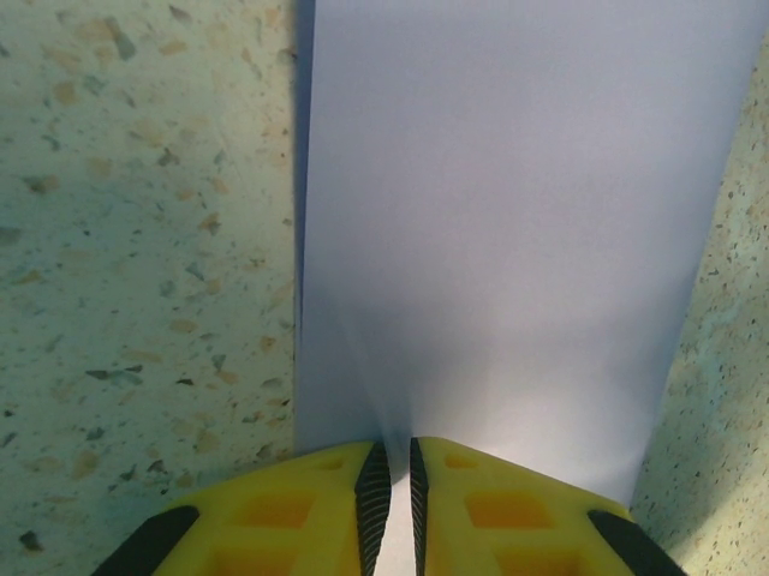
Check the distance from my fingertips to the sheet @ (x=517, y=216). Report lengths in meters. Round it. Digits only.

0.06

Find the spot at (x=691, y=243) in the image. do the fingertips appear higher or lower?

lower

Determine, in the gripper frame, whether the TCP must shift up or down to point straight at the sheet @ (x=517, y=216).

up

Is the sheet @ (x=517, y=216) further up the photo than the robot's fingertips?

yes

